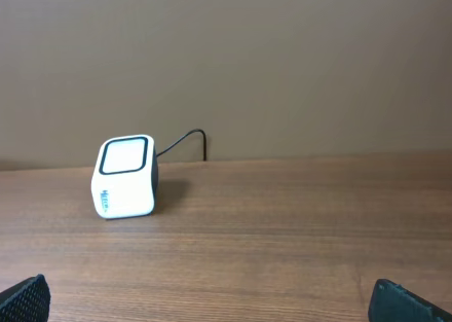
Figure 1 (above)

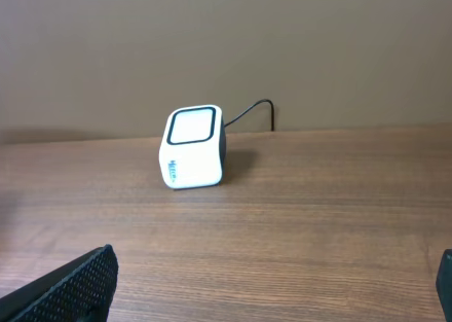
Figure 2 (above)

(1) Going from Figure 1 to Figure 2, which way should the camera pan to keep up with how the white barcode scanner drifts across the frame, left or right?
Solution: right
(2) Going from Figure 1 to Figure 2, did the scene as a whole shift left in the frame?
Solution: no
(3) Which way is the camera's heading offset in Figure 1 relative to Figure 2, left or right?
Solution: right
